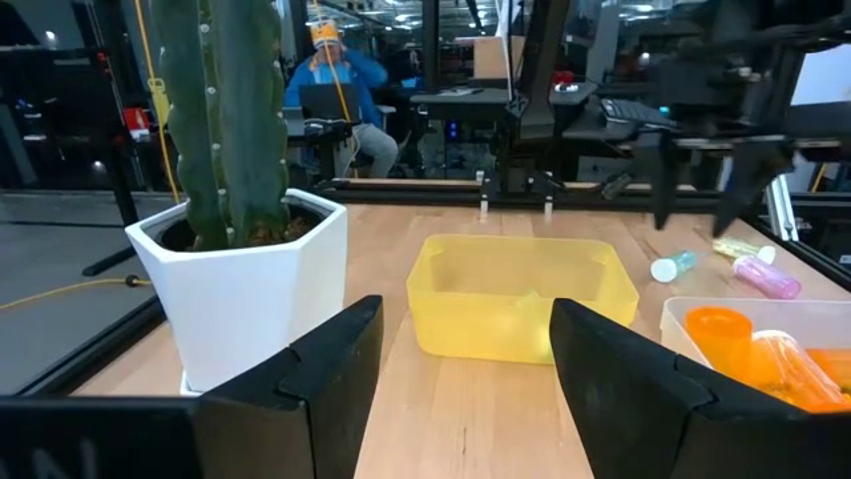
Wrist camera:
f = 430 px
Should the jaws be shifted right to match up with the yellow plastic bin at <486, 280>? yes
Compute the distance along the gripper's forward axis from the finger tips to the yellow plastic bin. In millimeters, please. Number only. 336
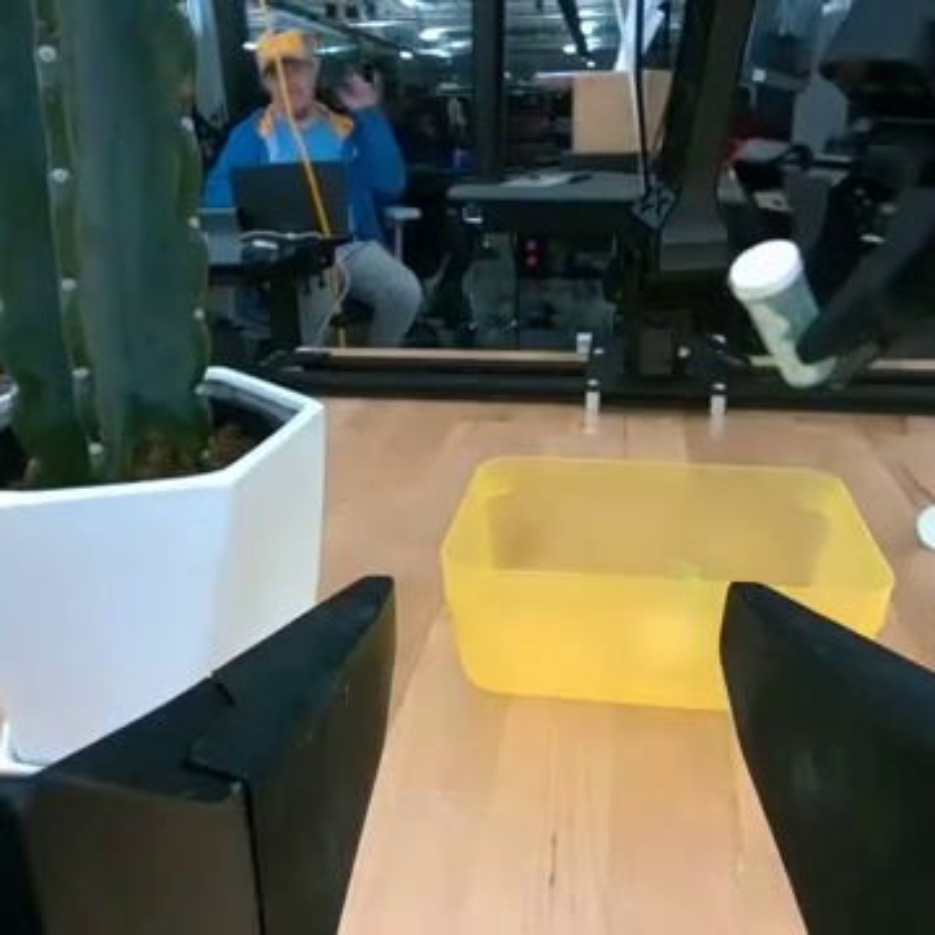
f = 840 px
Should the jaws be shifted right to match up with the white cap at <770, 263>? yes
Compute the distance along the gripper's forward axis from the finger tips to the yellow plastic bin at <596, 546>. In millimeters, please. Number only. 336
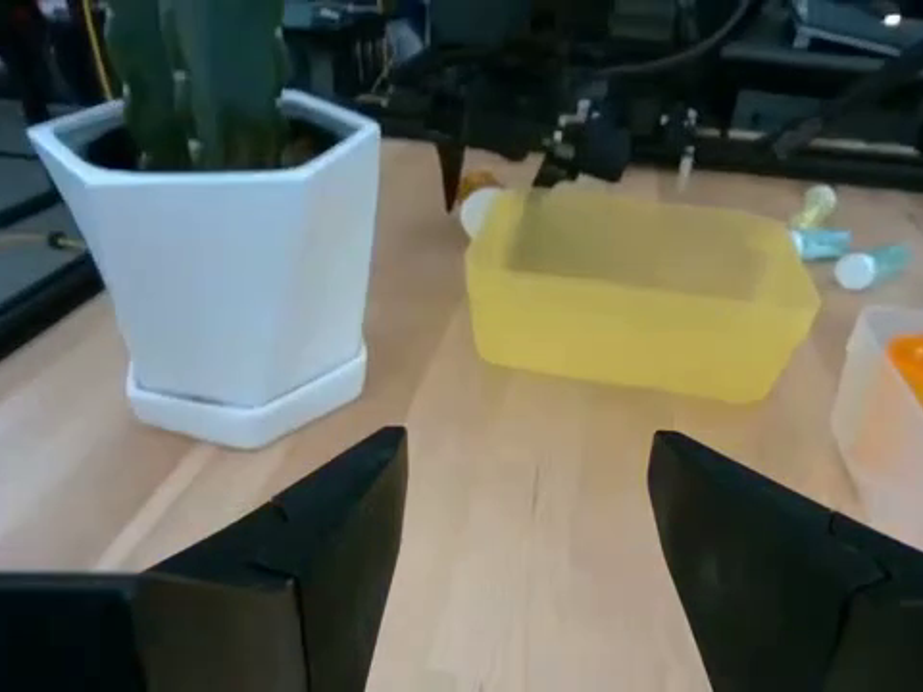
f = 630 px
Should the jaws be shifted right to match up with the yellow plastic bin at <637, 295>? yes
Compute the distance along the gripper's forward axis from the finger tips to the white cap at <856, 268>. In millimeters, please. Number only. 356
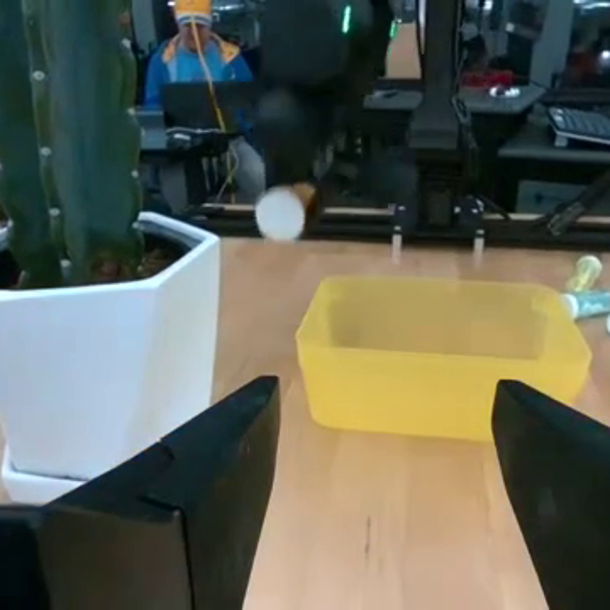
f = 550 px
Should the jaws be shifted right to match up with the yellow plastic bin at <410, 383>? yes
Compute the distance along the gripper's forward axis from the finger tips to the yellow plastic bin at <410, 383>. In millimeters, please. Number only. 218
